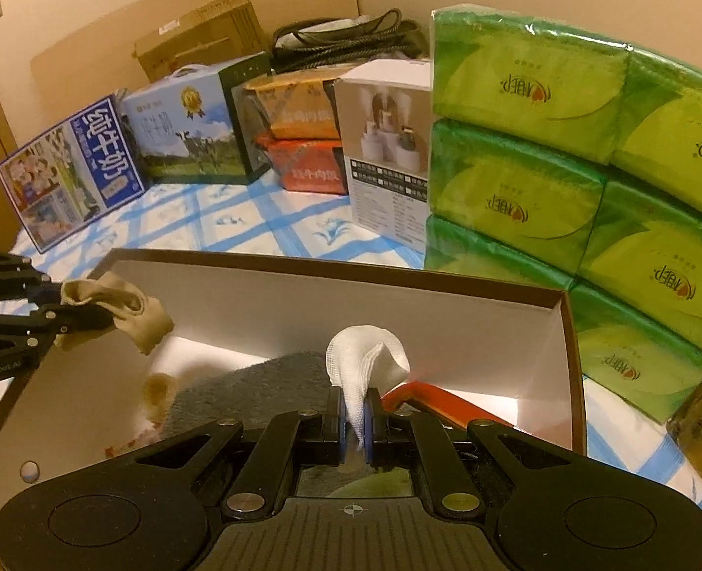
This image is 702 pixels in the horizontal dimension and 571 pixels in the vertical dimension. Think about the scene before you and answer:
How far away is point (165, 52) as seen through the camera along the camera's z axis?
36.00 inches

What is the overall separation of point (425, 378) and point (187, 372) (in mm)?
215

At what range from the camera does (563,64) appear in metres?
0.161

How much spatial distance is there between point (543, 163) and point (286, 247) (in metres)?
0.304

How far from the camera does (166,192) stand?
0.626 meters

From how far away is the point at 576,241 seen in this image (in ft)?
0.704

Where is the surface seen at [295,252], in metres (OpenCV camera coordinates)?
(-0.064, -0.038, 0.420)

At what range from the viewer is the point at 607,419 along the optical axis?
0.220 metres

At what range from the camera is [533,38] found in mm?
165

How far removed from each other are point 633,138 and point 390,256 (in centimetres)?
27.7

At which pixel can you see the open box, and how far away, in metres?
(305, 273), 0.223 metres

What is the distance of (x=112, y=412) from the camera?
0.875 ft

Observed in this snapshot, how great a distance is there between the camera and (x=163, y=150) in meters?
0.597

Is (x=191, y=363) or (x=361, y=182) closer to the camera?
(x=191, y=363)

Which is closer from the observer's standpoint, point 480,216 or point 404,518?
point 404,518

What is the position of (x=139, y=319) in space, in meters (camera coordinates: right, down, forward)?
(-0.143, 0.021, 0.219)

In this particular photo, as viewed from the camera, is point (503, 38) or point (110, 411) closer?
point (503, 38)

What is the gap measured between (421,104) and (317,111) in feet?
0.617
